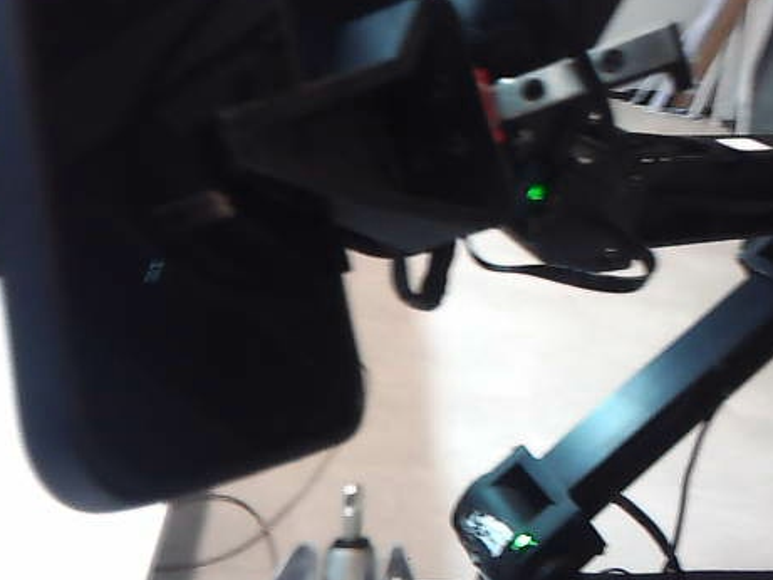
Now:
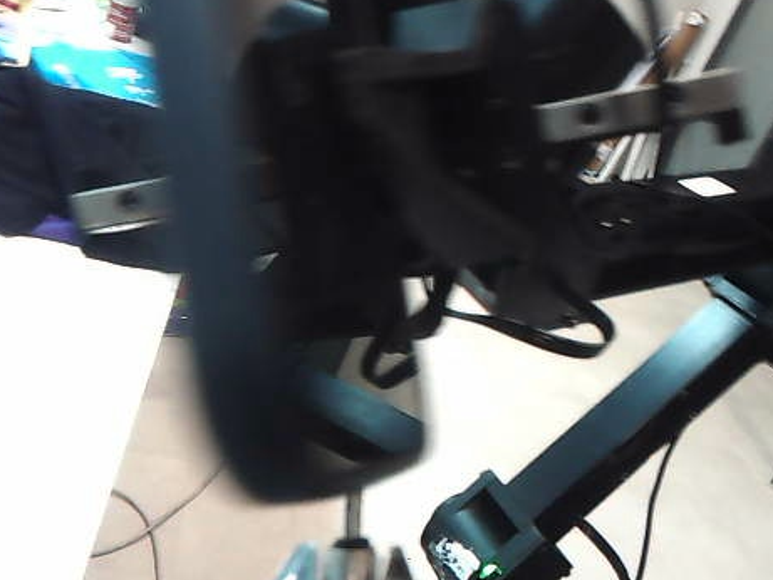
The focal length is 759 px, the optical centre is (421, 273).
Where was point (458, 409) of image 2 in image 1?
[557, 375]
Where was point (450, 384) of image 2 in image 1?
[546, 351]
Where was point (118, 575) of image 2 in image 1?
[241, 577]
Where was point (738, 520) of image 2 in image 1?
out of view
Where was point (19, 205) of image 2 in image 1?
hidden
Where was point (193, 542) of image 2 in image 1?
[310, 535]
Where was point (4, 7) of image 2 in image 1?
hidden
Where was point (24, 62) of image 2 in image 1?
hidden
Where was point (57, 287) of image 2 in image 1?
hidden
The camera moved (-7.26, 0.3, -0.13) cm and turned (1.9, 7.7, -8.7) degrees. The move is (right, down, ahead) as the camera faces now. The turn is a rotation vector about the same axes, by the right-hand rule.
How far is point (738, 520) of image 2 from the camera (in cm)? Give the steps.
Match in image 1: out of view, so can't triangulate
Depth ≈ 247.4 cm
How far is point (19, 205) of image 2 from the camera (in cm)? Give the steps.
Match in image 1: hidden, so can't triangulate
Depth ≈ 79.3 cm
